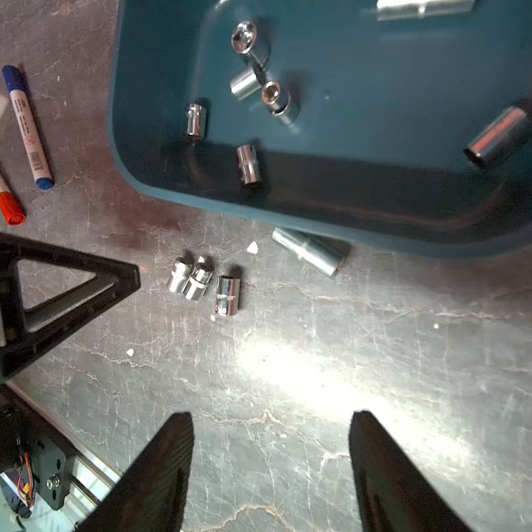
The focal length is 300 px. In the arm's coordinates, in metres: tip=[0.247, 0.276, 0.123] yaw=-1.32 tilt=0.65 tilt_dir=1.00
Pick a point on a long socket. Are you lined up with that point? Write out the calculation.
Long socket: pixel (310, 251)
Where the gripper would land if it went straight down: (345, 344)
Offset right in the image: about -0.018 m
Offset up in the image: about 0.057 m
Image right, in the arm's axes = (cos(yaw), sin(yaw)) = (cos(-1.32), sin(-1.32)) = (0.248, -0.969)
Image up, in the arm's axes = (-sin(yaw), cos(yaw)) = (0.969, 0.248)
Move = offset right * image right + offset up * image up = -0.018 * (0.248, -0.969) + 0.057 * (0.969, 0.248) = (0.051, 0.032) m
Goal = tip + move = (0.247, 0.276) + (0.051, 0.032) = (0.298, 0.308) m
Distance to move = sqrt(0.051^2 + 0.032^2) = 0.060 m
Lined up (within 0.02 m)? 0.060 >= 0.02, so no
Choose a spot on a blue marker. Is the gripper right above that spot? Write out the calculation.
Blue marker: pixel (28, 127)
Where the gripper would land if it went straight down: (345, 344)
Offset right in the image: about -0.341 m
Offset up in the image: about 0.185 m
Image right, in the arm's axes = (cos(yaw), sin(yaw)) = (cos(-1.32), sin(-1.32)) = (0.248, -0.969)
Image up, in the arm's axes = (-sin(yaw), cos(yaw)) = (0.969, 0.248)
Move = offset right * image right + offset up * image up = -0.341 * (0.248, -0.969) + 0.185 * (0.969, 0.248) = (0.095, 0.376) m
Goal = tip + move = (0.247, 0.276) + (0.095, 0.376) = (0.342, 0.652) m
Distance to move = sqrt(0.095^2 + 0.376^2) = 0.388 m
Lined up (within 0.02 m)? 0.388 >= 0.02, so no
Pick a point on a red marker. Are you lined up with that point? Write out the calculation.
Red marker: pixel (0, 193)
Where the gripper would land if it went straight down: (345, 344)
Offset right in the image: about -0.395 m
Offset up in the image: about 0.121 m
Image right, in the arm's axes = (cos(yaw), sin(yaw)) = (cos(-1.32), sin(-1.32)) = (0.248, -0.969)
Image up, in the arm's axes = (-sin(yaw), cos(yaw)) = (0.969, 0.248)
Move = offset right * image right + offset up * image up = -0.395 * (0.248, -0.969) + 0.121 * (0.969, 0.248) = (0.019, 0.413) m
Goal = tip + move = (0.247, 0.276) + (0.019, 0.413) = (0.266, 0.689) m
Distance to move = sqrt(0.019^2 + 0.413^2) = 0.413 m
Lined up (within 0.02 m)? 0.413 >= 0.02, so no
